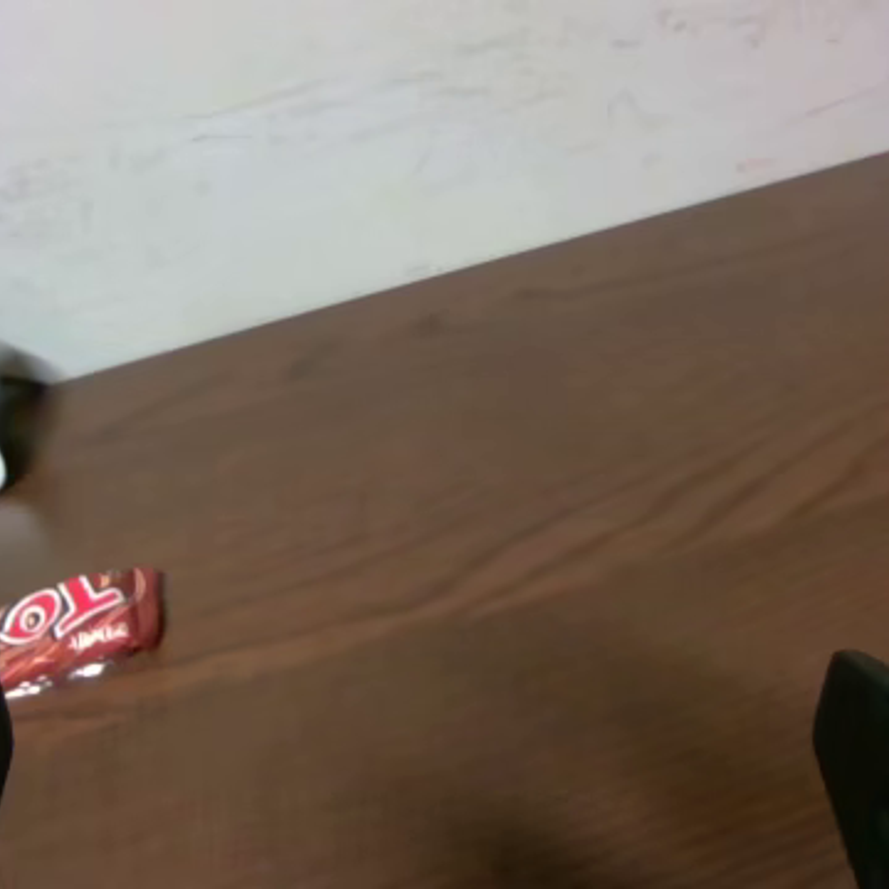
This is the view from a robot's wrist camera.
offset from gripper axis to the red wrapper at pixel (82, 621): Left 137 millimetres / down 139 millimetres
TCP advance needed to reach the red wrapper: 204 millimetres
